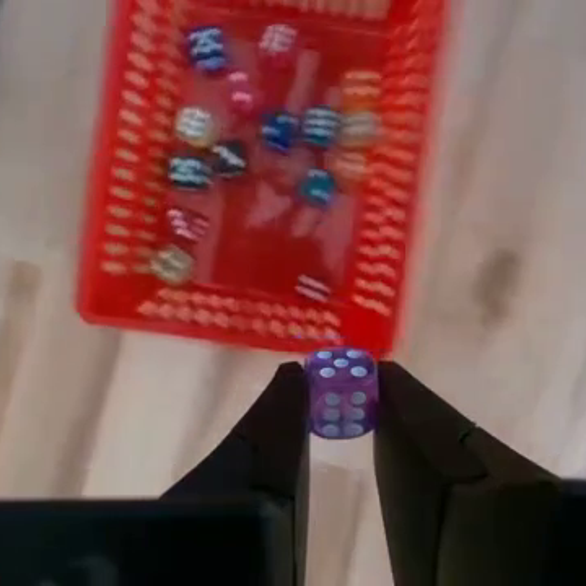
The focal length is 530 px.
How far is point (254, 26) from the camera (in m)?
0.23
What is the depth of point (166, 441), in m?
0.24
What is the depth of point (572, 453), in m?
0.24
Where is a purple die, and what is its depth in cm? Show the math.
Location: (342, 396)
Edges: (339, 348), (346, 439)
Apparent span = √((346 − 339)² + (439 − 348)²) = 91 px
Physical span ≈ 1.7 cm
Distance = focal length × physical span / apparent span = 530 × 1.7 / 91 = 9.9 cm
